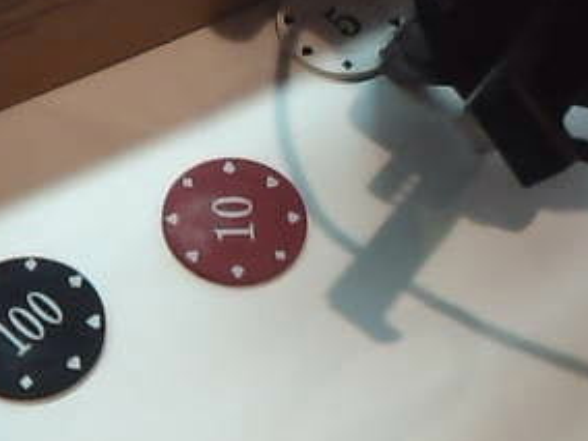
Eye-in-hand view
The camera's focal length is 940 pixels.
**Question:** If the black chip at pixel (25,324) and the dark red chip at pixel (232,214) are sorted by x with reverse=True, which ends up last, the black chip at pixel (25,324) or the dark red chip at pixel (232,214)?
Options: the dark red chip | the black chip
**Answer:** the black chip

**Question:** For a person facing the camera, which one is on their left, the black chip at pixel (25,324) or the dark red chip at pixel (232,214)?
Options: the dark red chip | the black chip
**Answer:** the dark red chip

